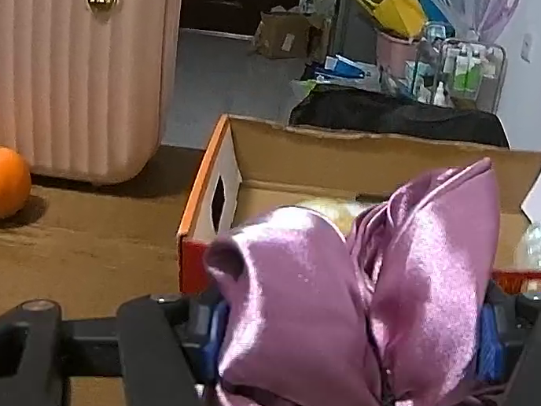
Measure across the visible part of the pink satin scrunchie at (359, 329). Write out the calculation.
Physical span ≈ 5.3 cm
Opposite edges: (221, 291), (484, 297)
Apparent span = √((484 - 221)² + (297 - 291)²) = 263 px
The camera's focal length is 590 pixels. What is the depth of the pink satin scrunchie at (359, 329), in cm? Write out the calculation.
Depth = focal length × physical span / apparent span = 590 × 5.3 / 263 = 11.9 cm
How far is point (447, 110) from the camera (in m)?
1.31
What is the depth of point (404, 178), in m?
0.56
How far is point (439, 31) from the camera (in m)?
2.35
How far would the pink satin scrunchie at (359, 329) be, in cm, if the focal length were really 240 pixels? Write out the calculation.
Depth = focal length × physical span / apparent span = 240 × 5.3 / 263 = 4.8 cm
